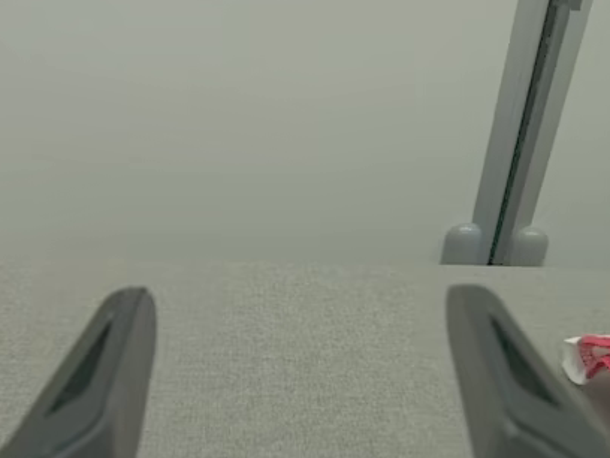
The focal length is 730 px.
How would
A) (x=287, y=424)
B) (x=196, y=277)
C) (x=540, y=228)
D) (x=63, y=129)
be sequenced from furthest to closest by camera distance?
(x=540, y=228), (x=63, y=129), (x=196, y=277), (x=287, y=424)

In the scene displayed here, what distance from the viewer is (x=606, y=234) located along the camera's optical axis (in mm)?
805

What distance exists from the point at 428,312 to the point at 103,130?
1.448ft

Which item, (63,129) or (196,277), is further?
(63,129)

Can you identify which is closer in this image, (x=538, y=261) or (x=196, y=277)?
(x=196, y=277)

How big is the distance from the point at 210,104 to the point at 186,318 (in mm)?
374

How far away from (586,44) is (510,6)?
87 millimetres

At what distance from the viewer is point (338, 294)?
0.418 meters

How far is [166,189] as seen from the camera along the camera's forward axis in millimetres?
756

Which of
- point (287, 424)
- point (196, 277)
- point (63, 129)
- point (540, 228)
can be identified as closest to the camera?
point (287, 424)

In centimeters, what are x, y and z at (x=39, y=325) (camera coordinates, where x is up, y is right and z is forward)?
(-4.9, -13.5, 37.4)

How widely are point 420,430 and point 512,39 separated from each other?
497 millimetres

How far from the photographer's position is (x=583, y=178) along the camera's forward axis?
77.2 centimetres

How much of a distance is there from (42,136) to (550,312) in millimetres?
525

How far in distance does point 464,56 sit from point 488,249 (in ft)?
0.738

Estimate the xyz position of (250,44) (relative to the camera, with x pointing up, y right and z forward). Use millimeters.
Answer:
(172, -51, 691)

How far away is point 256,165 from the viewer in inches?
29.49

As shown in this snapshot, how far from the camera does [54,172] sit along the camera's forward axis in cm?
74.3

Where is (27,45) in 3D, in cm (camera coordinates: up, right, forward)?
(16.8, -25.4, 68.3)

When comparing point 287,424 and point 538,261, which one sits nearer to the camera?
point 287,424

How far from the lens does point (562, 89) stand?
0.725 meters

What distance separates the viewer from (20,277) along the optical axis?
42.4 cm

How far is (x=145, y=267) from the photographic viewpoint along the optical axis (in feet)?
1.452
